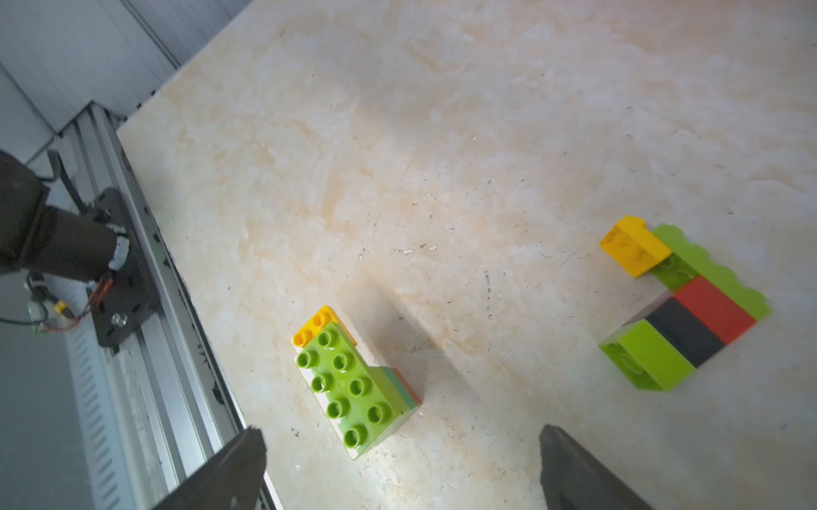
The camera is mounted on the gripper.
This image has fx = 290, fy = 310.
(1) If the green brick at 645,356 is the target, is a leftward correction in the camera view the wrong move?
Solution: yes
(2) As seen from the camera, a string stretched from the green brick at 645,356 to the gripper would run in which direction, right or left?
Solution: left
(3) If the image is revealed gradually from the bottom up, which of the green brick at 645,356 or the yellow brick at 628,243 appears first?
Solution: the green brick
